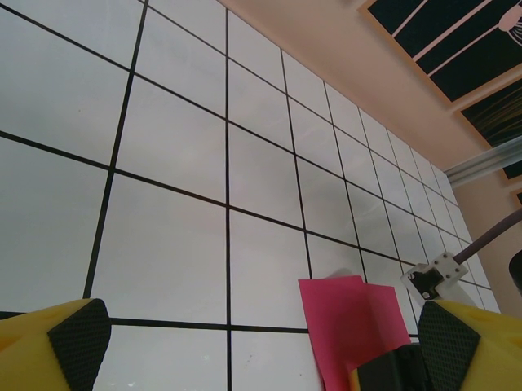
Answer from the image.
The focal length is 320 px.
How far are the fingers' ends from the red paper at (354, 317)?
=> The red paper is 279 millimetres away.
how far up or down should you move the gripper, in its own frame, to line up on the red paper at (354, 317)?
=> In the tool frame, the vertical correction needed to align with the red paper at (354, 317) is 191 millimetres down.
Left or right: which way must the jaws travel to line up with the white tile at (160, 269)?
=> Confirmed: left.
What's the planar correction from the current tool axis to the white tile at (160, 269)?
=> In the gripper's frame, pointing the fingers straight at the white tile at (160, 269) calls for a shift of 70 millimetres to the left and 69 millimetres down.
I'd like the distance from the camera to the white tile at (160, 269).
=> The white tile at (160, 269) sits about 219 millimetres away.
